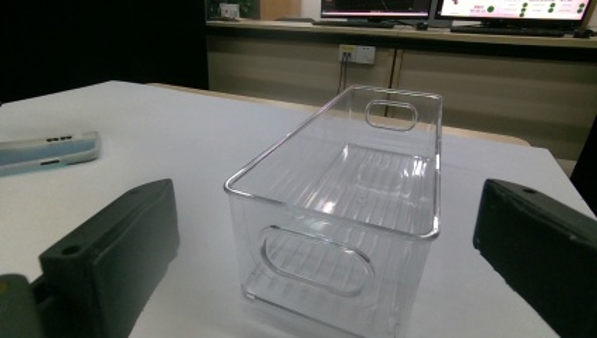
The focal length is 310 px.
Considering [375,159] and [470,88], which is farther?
[470,88]

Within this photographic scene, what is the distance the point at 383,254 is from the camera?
129mm

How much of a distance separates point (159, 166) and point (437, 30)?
146.7 cm

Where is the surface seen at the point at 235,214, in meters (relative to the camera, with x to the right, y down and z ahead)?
(-0.031, 0.023, 0.154)

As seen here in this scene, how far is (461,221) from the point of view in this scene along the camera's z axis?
25.1 centimetres

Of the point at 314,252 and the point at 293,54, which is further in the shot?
the point at 293,54

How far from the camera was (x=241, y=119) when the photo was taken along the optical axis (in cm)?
46.0

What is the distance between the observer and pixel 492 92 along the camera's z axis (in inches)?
53.26

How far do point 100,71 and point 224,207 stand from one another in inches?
45.46

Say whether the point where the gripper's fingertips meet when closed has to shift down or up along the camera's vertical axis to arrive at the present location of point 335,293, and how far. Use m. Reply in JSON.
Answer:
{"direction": "down", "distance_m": 0.056}

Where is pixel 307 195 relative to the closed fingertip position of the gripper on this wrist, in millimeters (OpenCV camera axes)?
(0, 17, 158)

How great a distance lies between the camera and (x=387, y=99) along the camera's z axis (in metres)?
0.345

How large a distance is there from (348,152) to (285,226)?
0.753 feet

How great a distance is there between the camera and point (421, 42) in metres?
1.029

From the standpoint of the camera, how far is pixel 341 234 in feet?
0.431

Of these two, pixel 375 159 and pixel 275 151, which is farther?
pixel 375 159

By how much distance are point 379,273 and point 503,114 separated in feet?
5.098

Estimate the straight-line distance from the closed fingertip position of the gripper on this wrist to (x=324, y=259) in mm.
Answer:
53

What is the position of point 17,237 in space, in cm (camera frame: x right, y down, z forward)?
(-20.7, 5.1, 22.4)

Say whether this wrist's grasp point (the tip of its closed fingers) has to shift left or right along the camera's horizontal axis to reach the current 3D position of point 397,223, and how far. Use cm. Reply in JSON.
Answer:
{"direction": "right", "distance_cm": 7.1}

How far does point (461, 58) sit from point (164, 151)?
1.397 m

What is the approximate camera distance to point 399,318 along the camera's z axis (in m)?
0.144

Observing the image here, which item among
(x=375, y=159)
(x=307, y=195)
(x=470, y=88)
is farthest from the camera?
(x=470, y=88)

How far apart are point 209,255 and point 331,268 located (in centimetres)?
10.0

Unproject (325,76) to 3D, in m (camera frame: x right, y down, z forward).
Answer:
(0.143, -0.470, 1.568)

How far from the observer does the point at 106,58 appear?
1137mm

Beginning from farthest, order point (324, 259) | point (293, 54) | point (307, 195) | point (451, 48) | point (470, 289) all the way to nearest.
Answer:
1. point (293, 54)
2. point (451, 48)
3. point (307, 195)
4. point (470, 289)
5. point (324, 259)
